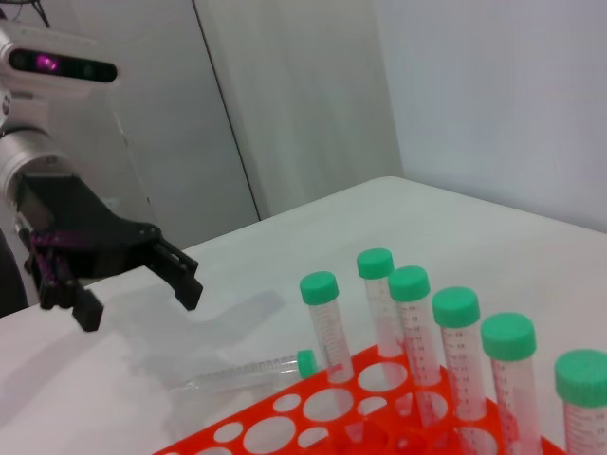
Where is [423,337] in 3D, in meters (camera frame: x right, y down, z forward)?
(0.062, 0.059, 0.314)

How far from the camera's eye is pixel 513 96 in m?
0.610

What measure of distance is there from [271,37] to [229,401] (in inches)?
46.33

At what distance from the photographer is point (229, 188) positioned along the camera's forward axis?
6.851ft

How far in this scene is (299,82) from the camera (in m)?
1.411

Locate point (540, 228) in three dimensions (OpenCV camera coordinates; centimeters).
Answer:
(24.6, 0.0, 61.8)

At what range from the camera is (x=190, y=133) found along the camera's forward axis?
198.4 centimetres

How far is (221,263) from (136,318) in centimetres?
13.9

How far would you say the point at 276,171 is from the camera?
1.789m

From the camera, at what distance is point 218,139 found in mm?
2022

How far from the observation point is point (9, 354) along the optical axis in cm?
62.7

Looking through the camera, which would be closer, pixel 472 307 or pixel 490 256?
pixel 472 307

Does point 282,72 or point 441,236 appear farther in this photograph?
point 282,72

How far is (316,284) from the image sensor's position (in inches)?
12.58

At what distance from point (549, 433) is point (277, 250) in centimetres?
43.5

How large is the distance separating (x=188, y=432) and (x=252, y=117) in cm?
145.7

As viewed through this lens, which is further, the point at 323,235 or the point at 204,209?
the point at 204,209
